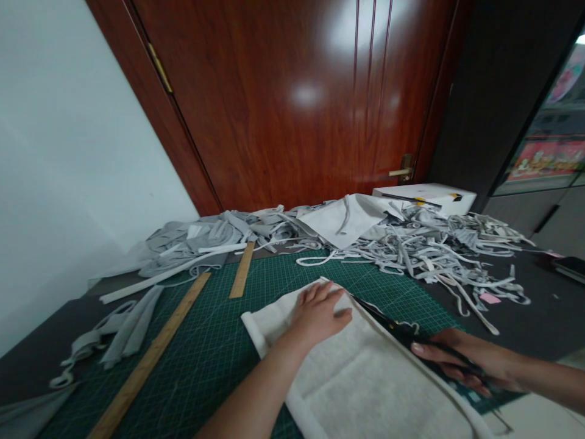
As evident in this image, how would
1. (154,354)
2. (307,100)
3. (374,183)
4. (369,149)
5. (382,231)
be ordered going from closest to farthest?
(154,354)
(382,231)
(307,100)
(369,149)
(374,183)

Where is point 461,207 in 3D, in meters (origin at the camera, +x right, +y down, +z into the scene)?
(0.665, -0.064, 0.649)

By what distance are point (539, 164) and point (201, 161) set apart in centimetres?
133.6

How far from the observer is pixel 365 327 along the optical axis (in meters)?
0.317

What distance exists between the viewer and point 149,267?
0.535 meters

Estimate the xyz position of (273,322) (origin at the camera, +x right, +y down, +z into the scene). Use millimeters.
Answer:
(-31, 248, 359)

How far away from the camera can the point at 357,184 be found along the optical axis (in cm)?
86.3

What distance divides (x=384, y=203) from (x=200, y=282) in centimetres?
54.8

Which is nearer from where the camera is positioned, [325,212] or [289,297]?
[289,297]

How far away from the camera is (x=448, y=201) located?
634 mm

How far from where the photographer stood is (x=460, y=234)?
504 millimetres

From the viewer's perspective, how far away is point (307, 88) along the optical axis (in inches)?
25.56

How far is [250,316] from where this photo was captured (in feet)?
1.213

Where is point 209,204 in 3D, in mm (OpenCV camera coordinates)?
(-315, -77, 837)

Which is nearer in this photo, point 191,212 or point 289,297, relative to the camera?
point 289,297

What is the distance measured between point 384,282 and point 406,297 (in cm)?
5.8

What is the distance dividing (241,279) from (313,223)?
25.2 cm

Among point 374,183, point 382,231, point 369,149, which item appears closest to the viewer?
point 382,231

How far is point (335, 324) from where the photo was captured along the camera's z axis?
0.304 metres

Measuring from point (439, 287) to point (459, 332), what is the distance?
165mm

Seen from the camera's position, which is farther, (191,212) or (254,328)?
(191,212)

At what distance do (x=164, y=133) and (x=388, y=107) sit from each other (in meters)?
0.791

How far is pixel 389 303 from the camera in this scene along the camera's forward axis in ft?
1.162
